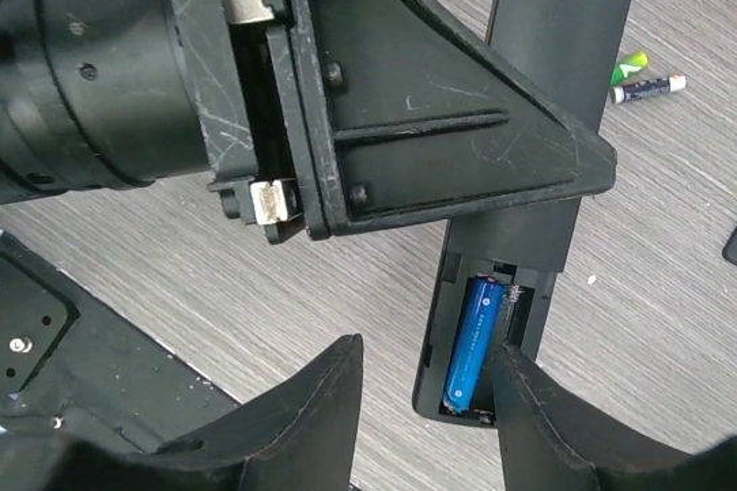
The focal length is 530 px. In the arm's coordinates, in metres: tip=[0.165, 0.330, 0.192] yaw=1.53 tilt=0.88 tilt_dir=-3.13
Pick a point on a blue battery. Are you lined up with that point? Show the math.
Blue battery: pixel (477, 324)
Going straight down, the gripper lands at: (430, 346)
Error right in the picture ≈ 0.015 m
Error up in the picture ≈ 0.008 m
Picture right, in the arm's axes = (cos(yaw), sin(yaw)) = (cos(1.53), sin(1.53)) = (0.041, 0.999)
Picture up, in the arm's axes = (-sin(yaw), cos(yaw)) = (-0.999, 0.041)
Move = error right · picture right + error up · picture up = 0.015 · (0.041, 0.999) + 0.008 · (-0.999, 0.041) = (-0.007, 0.015) m
New position = tip + move = (0.165, 0.330) + (-0.007, 0.015) = (0.158, 0.345) m
Length of the move = √((-0.007)² + 0.015²) = 0.017 m
Lined up (within 0.02 m)? 0.017 < 0.02, so yes
